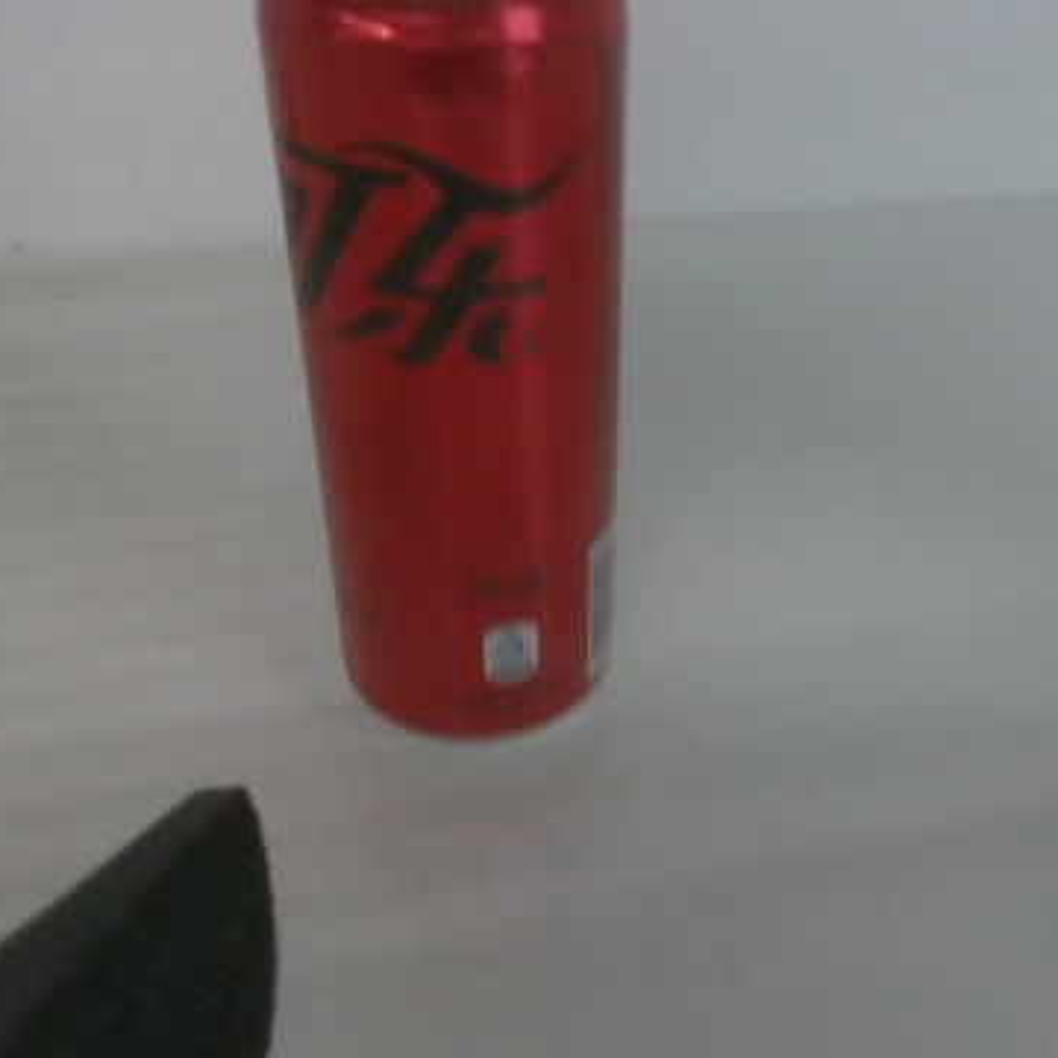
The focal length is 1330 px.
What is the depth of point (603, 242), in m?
0.228
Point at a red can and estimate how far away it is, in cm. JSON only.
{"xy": [448, 351], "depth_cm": 21.3}
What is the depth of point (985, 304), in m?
0.463
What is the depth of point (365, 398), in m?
0.221
